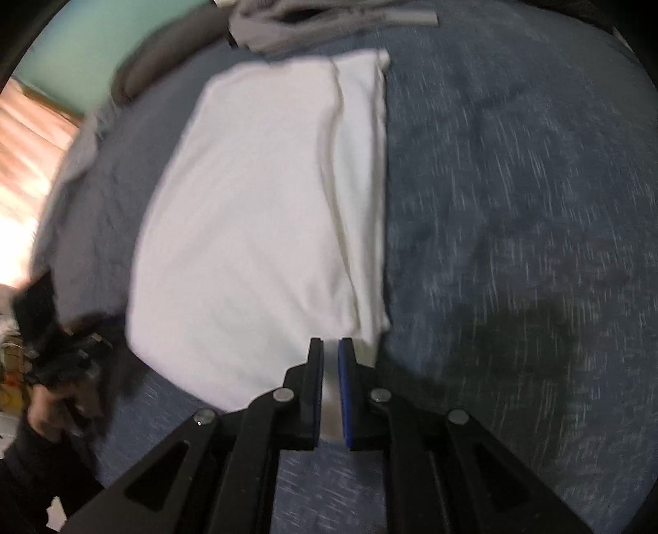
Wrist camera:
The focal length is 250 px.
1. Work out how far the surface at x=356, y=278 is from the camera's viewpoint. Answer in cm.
~12.6 cm
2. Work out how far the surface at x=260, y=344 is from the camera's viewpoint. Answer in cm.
~13.0 cm
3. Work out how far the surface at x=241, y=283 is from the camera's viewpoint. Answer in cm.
~14.0 cm
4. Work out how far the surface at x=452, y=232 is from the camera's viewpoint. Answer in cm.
~13.2 cm
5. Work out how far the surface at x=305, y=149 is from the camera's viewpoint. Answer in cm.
~14.5 cm
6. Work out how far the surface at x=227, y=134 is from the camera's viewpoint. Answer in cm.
~17.8 cm
